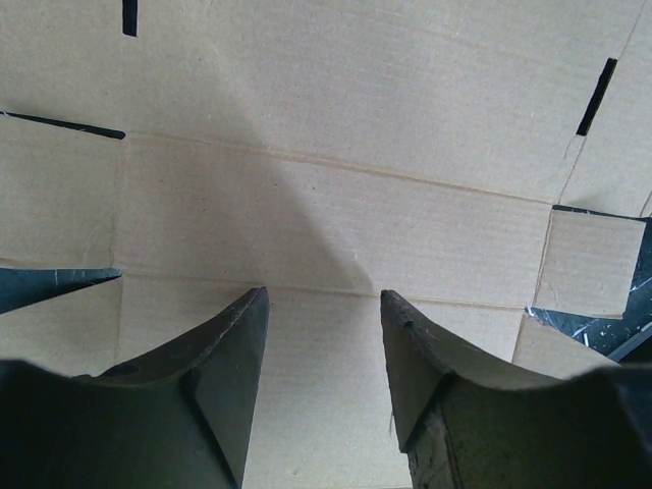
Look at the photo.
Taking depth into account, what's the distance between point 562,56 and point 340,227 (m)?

0.115 m

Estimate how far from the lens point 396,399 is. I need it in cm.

11.8 cm

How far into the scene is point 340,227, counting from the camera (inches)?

6.1 in

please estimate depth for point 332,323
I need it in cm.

16.1 cm

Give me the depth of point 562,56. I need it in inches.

6.3 in

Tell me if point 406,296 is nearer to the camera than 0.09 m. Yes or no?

no

